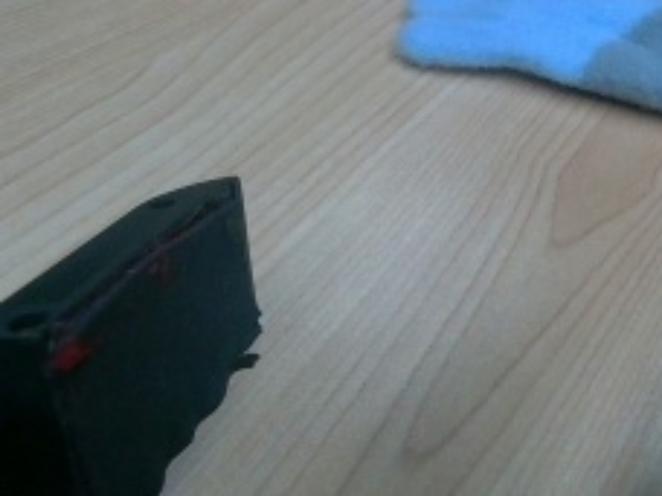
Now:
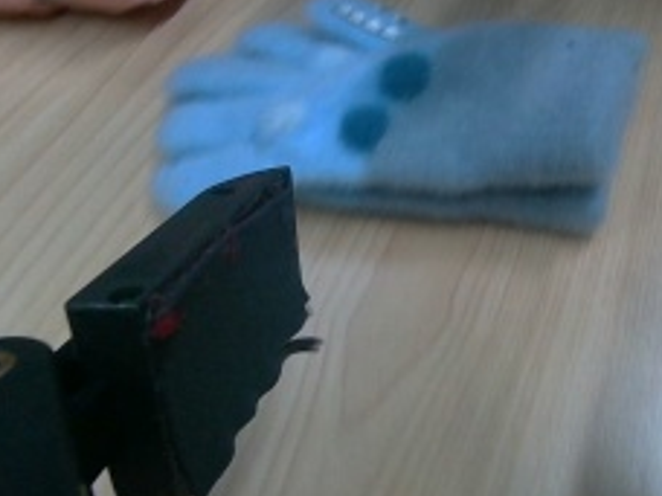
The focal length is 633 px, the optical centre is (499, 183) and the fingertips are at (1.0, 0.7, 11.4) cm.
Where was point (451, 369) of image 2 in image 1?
[652, 225]
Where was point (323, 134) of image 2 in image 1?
[548, 35]
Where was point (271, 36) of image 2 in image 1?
out of view
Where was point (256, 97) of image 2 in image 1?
out of view
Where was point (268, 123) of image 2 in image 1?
[500, 17]
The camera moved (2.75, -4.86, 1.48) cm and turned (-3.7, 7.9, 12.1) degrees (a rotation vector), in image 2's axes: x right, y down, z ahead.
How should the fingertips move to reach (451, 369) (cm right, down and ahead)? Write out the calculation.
In image 1: (652, 225)
Lens distortion: small
Without the rotation = (652, 225) rotated by (3.7, -7.9, -12.1) degrees = (564, 161)
Parallax in y = 161 - 369 = -208 px
Pixels from centre = 161 - 183 = -22 px
Depth = (focal length · move down - pixels from centre · move ahead) / parallax = (633 · (-4.86) - (-22) · 1.48) / (-208) = (-3076.38 - (-32.56)) / (-208) = -3043.82 / (-208) = 14.6 cm
Right of the camera = (x - centre x) · depth / focal length = (451 - 499) · 14.6 / 633 = -1.1 cm
Down from the camera = (y - centre y) · depth / focal length = (369 - 183) · 14.6 / 633 = 4.3 cm
From the fingertips = (right, down, depth) - fingertips = (-1.1, 4.3, 14.6) - (1.0, 0.7, 11.4) = (-2.1, 3.6, 3.2) cm
Would closing now pinch that exact spot? no
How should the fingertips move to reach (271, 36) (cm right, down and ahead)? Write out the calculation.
In image 1: out of view, so can't triangulate
Depth ≈ 20.8 cm
Right of the camera = (x - centre x) · depth / focal length = (271 - 499) · 20.8 / 633 = -7.5 cm
Down from the camera = (y - centre y) · depth / focal length = (36 - 183) · 20.8 / 633 = -4.8 cm
From the fingertips = (right, down, depth) - fingertips = (-7.5, -4.8, 20.8) - (1.0, 0.7, 11.4) = (-8.5, -5.5, 9.4) cm
Would closing now pinch that exact spot? no
